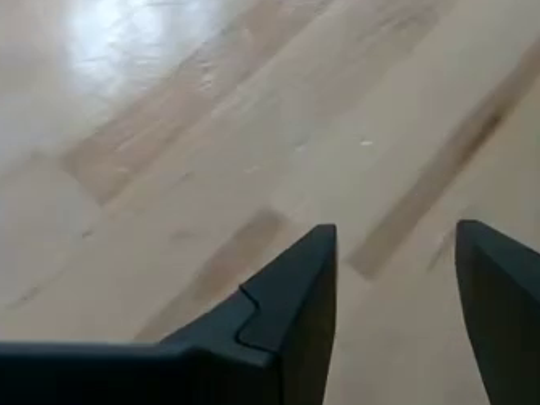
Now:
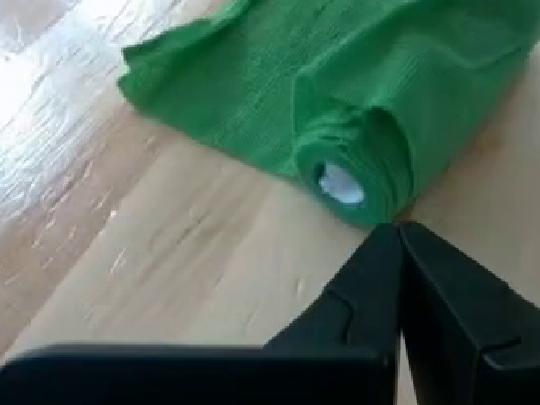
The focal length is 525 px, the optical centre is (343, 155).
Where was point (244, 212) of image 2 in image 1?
[433, 14]
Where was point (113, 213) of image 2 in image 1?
[331, 4]
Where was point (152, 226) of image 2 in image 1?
[360, 15]
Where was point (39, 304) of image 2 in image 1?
[275, 52]
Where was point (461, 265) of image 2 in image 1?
on the gripper
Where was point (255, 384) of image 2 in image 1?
on the gripper
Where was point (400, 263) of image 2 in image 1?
on the gripper
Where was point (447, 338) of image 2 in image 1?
on the gripper
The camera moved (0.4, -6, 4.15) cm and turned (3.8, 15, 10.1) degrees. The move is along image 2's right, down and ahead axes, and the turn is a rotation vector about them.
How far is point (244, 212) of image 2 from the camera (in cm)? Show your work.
Match in image 1: (433, 14)
Lens distortion: small
Corrected for the turn = (433, 14) rotated by (-3.8, -15, -10.1) degrees = (272, 50)
Shift in y = 50 - 212 = -162 px
Pixels from centre = 50 - 155 = -105 px
Depth = (focal length * move down - pixels from centre * move ahead) / shift = (525 * (-6) - (-105) * 4.15) / (-162) = (-3150 - (-435.75)) / (-162) = -2714.25 / (-162) = 16.8 cm
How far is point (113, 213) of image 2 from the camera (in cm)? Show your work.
Match in image 1: (331, 4)
Lens distortion: small
Corrected for the turn = (331, 4) rotated by (-3.8, -15, -10.1) degrees = (167, 52)
Shift in y = 52 - 213 = -161 px
Pixels from centre = 52 - 155 = -103 px
Depth = (focal length * move down - pixels from centre * move ahead) / shift = (525 * (-6) - (-103) * 4.15) / (-161) = (-3150 - (-427.45)) / (-161) = -2722.55 / (-161) = 16.9 cm
